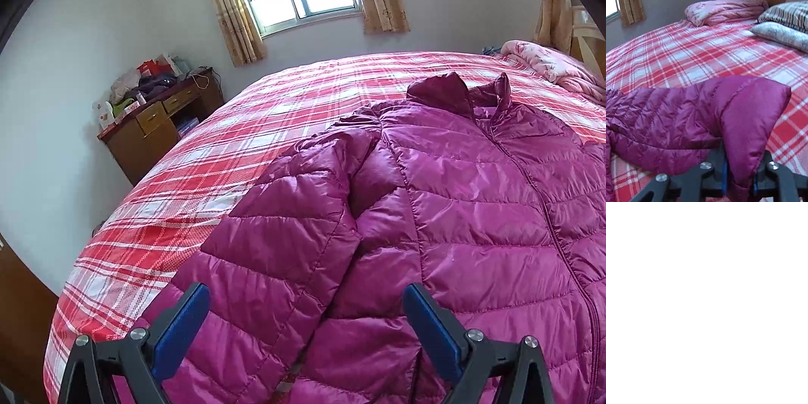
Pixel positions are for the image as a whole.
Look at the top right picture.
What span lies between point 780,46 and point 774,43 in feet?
0.093

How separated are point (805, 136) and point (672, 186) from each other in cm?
19.2

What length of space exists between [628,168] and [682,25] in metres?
1.000

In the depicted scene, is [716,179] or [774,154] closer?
[716,179]

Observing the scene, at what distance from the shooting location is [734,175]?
7.8 cm

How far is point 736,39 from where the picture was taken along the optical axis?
500 millimetres

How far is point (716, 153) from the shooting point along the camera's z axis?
3.71 inches

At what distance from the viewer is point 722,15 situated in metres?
0.715

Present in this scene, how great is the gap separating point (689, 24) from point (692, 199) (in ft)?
3.418

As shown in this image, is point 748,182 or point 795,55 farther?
point 795,55

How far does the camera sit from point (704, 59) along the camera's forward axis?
0.429 meters

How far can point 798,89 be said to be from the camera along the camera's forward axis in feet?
0.803

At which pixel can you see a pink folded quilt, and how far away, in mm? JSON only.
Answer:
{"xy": [725, 9], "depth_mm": 721}

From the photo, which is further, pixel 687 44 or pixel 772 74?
pixel 687 44

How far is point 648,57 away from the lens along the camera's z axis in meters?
0.576

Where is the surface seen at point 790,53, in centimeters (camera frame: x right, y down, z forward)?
(23.7, -14.2, 35.3)

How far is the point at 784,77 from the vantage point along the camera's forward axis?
28.0 centimetres

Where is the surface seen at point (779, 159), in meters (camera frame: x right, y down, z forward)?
(0.092, 0.078, 0.161)
